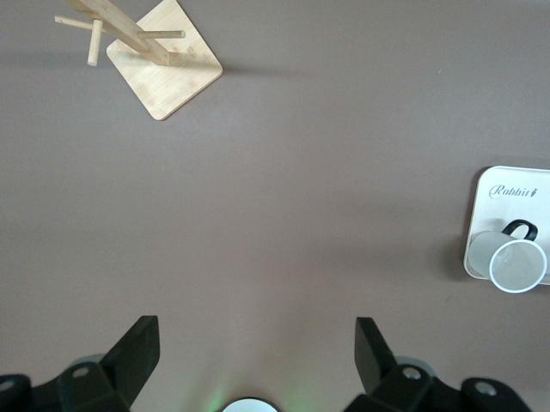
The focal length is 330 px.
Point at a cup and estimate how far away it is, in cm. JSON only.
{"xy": [510, 261], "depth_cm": 64.8}
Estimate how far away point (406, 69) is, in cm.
60.4
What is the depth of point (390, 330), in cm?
68.7
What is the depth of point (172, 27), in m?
0.60
